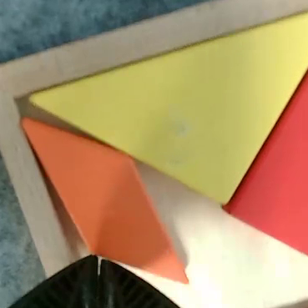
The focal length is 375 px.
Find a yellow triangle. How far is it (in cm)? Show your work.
Location: (199, 122)
Opposite edges: (183, 48), (229, 199)
Size in the image = √((229 − 183)² + (199 − 48)²) = 158 px
Physical size ≈ 4.7 cm
Distance = focal length × physical size / size in the image = 375 × 4.7 / 158 = 11.2 cm
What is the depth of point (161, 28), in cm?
10.9
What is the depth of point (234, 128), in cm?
11.4
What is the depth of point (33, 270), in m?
0.131
